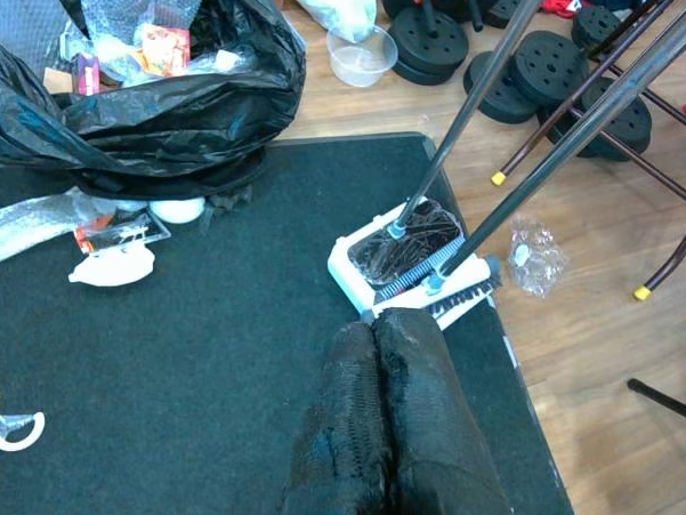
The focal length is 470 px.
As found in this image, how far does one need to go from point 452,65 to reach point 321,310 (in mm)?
647

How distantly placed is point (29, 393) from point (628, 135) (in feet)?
4.102

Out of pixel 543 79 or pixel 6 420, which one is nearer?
pixel 6 420

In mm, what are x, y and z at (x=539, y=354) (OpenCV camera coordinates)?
(377, 187, 873)

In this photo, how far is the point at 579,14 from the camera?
48.97 inches

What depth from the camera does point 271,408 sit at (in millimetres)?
711

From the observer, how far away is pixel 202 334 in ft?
2.391

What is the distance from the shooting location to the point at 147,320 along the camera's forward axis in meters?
0.718

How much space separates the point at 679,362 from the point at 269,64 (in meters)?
0.997

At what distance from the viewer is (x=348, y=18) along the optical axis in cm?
101.4

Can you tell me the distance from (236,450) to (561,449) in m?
0.567

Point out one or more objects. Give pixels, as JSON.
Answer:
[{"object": "crumpled clear wrapper", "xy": [533, 257]}]

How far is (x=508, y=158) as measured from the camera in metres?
1.042

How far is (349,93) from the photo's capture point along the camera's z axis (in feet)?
3.305

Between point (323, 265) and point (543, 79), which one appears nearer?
point (323, 265)

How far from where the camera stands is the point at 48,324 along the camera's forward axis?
68.3cm

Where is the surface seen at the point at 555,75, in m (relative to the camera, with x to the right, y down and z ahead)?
(0.511, -0.436, 1.090)

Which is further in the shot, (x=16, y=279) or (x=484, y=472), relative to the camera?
(x=16, y=279)
